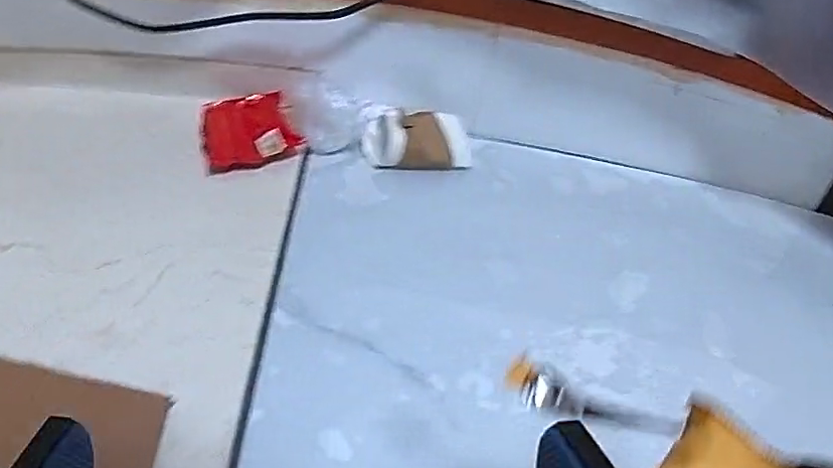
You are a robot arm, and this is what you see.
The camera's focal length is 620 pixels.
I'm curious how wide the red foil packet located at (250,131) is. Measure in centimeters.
8.2 centimeters
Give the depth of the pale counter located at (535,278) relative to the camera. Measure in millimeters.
466 millimeters
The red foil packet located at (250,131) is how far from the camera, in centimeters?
53.5 centimeters
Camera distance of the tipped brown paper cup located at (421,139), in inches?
21.0 inches
